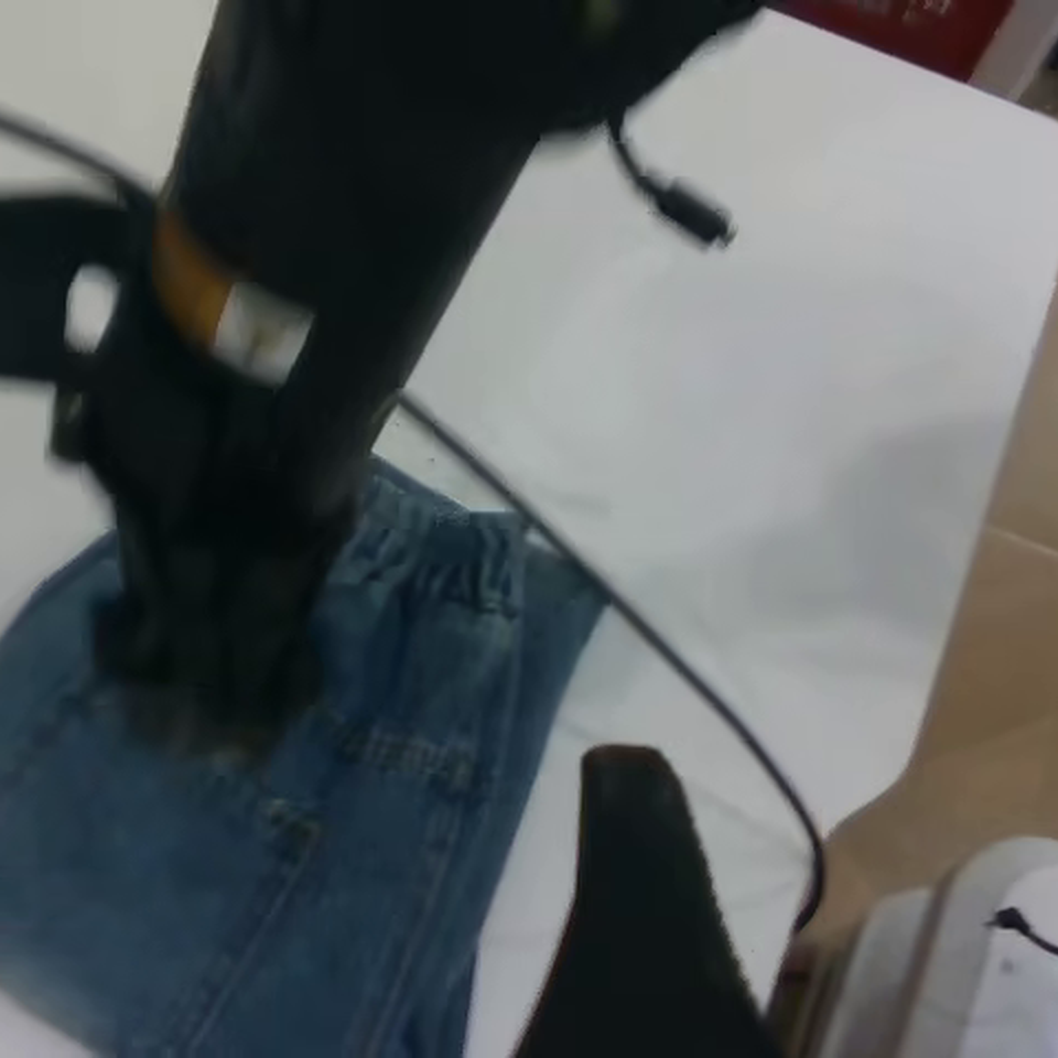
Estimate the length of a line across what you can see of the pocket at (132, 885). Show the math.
Real span ~ 12.2 cm
Edge pixels: (0, 794), (248, 965)
Span in pixels = sqrt((248 - 0)**2 + (965 - 794)**2) = 301 px
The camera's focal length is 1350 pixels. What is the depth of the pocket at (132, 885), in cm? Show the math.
Depth = focal length * real span / span in pixels = 1350 * 12.2 / 301 = 54.7 cm
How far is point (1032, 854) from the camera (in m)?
1.067
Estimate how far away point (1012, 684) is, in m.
1.799
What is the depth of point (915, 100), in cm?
77.0
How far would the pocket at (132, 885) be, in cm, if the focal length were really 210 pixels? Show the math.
Depth = focal length * real span / span in pixels = 210 * 12.2 / 301 = 8.5 cm
